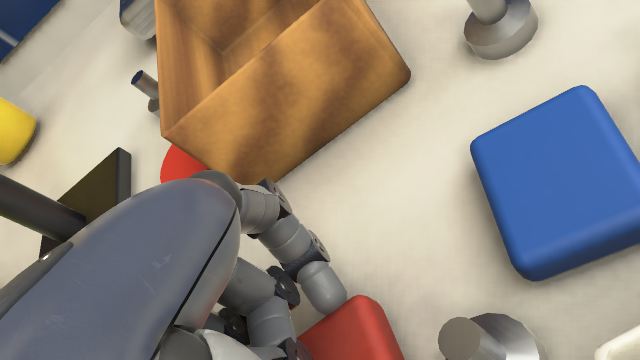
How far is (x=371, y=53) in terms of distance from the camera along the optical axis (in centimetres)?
23.4

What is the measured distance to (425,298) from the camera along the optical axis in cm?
19.2

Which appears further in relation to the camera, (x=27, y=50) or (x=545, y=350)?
(x=27, y=50)

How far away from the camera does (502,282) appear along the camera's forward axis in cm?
17.8

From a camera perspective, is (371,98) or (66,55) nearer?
(371,98)

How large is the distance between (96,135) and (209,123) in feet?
0.802

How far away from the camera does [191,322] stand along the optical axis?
103mm

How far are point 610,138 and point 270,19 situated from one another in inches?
9.56

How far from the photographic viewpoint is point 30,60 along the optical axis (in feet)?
2.659

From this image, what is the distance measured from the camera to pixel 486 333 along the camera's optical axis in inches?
5.84

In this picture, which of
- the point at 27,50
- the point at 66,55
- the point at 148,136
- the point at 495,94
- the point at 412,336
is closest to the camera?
the point at 412,336

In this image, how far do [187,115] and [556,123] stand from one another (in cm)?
14.4

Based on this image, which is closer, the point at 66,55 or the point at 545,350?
the point at 545,350

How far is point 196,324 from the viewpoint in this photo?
0.345ft

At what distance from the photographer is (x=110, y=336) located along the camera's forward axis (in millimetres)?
85

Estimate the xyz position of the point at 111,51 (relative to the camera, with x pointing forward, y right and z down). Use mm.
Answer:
(523, -197, -121)

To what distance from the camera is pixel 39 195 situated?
1.095ft

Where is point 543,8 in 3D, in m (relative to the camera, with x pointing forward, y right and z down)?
(0.224, 0.090, -0.069)

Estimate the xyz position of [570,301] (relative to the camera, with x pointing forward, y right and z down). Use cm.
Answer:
(16.3, 7.4, 3.6)

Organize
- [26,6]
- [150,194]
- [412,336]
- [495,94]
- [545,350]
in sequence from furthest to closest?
[26,6]
[495,94]
[412,336]
[545,350]
[150,194]

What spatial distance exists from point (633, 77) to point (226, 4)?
0.798 feet

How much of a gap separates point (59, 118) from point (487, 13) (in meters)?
0.434
